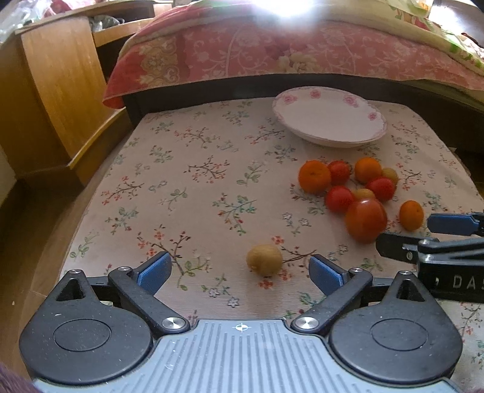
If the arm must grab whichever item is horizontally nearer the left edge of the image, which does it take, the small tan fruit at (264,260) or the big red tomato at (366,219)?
the small tan fruit
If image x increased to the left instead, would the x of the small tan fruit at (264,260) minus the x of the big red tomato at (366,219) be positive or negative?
positive
